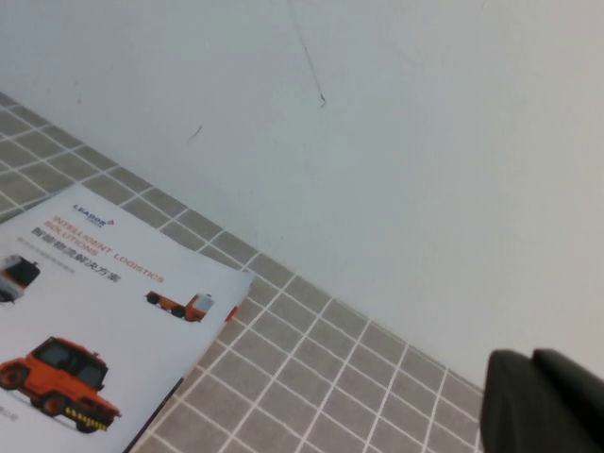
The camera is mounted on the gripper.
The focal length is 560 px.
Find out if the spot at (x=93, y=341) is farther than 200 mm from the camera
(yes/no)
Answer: yes
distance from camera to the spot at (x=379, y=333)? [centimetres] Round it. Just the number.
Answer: 63
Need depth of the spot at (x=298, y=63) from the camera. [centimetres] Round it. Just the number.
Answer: 56
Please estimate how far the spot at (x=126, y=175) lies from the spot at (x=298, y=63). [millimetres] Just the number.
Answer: 254
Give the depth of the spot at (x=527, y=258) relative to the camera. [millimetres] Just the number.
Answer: 552
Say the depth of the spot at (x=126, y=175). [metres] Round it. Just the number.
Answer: 0.68
